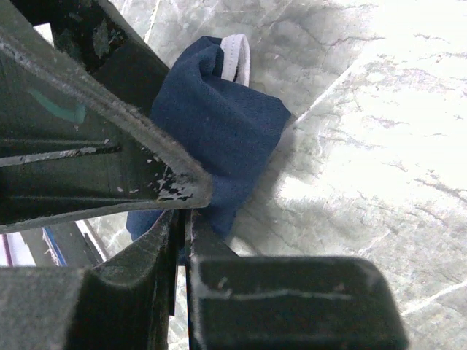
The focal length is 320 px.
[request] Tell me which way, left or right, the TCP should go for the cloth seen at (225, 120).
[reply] right
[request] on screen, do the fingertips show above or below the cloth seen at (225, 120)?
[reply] below
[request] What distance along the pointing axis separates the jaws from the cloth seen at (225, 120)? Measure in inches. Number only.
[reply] 0.6
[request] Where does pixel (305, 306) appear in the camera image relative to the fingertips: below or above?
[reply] below
